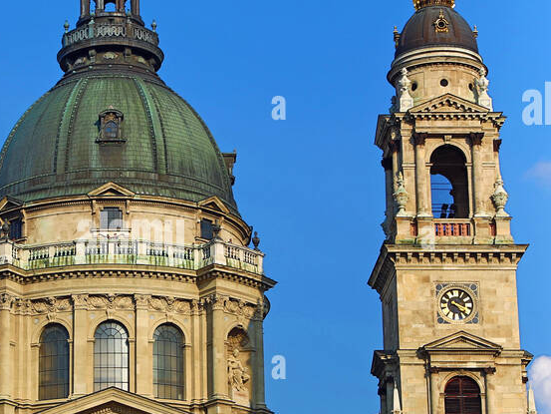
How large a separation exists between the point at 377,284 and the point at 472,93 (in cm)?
876

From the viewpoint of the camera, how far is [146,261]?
76.3m

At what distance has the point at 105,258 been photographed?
7592 cm

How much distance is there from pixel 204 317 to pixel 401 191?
11.8 m

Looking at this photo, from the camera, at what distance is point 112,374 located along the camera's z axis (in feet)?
243

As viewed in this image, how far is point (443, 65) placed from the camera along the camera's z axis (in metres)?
71.7

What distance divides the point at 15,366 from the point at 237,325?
10.1m

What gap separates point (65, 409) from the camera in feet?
208

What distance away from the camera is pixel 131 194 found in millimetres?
78520

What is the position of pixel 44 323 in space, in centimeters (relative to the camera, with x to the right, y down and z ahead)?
(-1017, 513, 7538)

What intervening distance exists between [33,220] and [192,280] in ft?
26.9

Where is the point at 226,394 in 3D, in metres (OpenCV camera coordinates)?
(-2.10, 8.10, 74.42)

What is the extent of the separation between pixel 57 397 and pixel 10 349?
2.96 m

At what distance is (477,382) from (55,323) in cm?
1926

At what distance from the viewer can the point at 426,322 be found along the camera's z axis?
67785 millimetres

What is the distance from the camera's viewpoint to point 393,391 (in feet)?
220

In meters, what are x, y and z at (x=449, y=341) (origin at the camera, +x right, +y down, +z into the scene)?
(6.70, 5.19, 67.01)

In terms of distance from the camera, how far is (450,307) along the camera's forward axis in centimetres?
6827
